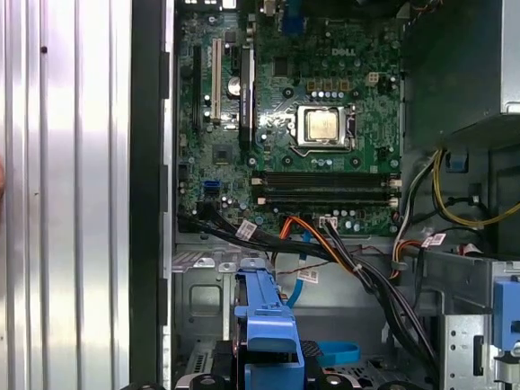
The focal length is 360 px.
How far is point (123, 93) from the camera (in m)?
0.41
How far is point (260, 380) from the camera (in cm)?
12.7
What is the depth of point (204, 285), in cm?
40.5
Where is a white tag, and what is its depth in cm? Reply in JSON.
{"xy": [248, 228], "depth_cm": 32.0}
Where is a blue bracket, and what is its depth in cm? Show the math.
Position in the image: (511, 296)
Edge pixels: (511, 281), (511, 349)
Size in pixels = 349 - 281 = 68 px
Physical size ≈ 4.6 cm
Depth = focal length * physical size / size in pixels = 360 * 4.6 / 68 = 24.4 cm
